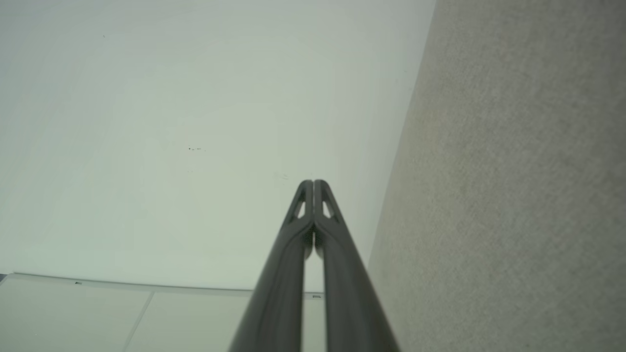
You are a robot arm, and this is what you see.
Quick one: point <454, 158> or point <55, 121>, which is farther out from the camera? Answer in JSON.

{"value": "point <55, 121>"}

I want the one farther from the camera, point <566, 213> or point <136, 193>. Answer in JSON.

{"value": "point <136, 193>"}

Is point <536, 186> less than 3 inches from the camera? Answer in JSON.

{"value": false}

Where along the depth axis is point <123, 153>, counting from the camera in inches? Roughly is fine. Answer in JSON.

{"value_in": 26}

Work out how far point <566, 213> is from point <102, 86>. Use inches. Roughly is fine. Answer in JSON.

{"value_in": 32}

Tell me the distance from the camera to point <102, 86>. Use inches. Roughly is fine. Answer in JSON.

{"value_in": 22}

If you measured straight from point <55, 121> to point <454, 158> with a ruler, what would you get in inches? Roughly is fine. Answer in JSON.

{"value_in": 35}

